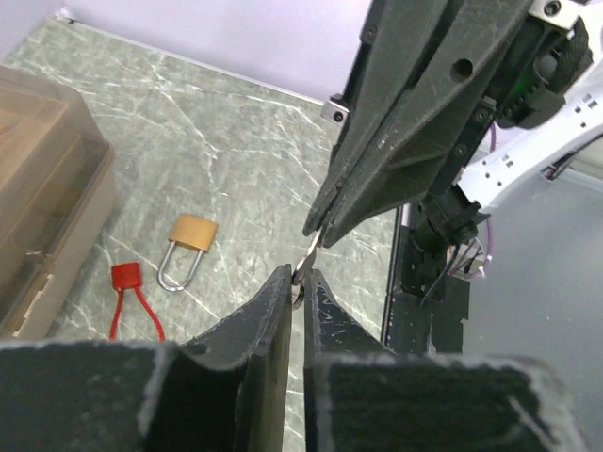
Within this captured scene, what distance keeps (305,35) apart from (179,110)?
0.26 m

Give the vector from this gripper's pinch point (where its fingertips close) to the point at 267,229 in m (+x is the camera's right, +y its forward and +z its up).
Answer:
(-0.052, 0.480, 0.013)

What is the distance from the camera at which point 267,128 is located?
73.1 cm

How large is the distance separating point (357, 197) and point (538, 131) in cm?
42.1

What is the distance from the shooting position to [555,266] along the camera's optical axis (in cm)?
69.5

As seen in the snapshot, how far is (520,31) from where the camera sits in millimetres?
164

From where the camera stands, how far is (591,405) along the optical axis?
58.0 cm

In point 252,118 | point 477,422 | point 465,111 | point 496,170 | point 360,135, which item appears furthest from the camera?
point 252,118

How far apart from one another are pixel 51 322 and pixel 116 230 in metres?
0.14

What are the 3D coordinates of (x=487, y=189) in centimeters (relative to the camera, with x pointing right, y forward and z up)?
(23.5, 50.3, 4.6)

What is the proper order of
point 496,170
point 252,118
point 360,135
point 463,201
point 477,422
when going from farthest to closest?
point 252,118
point 463,201
point 496,170
point 360,135
point 477,422

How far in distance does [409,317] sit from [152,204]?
41.7 cm

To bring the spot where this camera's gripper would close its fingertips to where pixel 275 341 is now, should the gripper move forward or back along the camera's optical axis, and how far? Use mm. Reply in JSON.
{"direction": "back", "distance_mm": 69}

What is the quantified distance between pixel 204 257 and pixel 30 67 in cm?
45.9

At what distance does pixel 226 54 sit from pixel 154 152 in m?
0.27

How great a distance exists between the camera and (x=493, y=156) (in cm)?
49.6

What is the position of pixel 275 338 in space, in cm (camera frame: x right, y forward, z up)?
(-0.5, 8.2, -2.3)

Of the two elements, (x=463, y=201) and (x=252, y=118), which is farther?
(x=252, y=118)

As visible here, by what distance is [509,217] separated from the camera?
2.398 ft

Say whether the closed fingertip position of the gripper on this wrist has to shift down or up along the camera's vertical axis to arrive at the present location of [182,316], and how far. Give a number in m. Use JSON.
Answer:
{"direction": "down", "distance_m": 0.101}

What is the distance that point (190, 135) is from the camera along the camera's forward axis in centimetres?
69.1

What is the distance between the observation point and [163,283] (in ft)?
1.82

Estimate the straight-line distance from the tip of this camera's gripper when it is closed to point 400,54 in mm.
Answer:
91

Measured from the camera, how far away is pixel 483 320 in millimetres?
616

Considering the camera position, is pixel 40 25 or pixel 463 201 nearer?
pixel 463 201

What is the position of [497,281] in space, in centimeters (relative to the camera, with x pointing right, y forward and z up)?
(32.5, 65.7, -9.1)
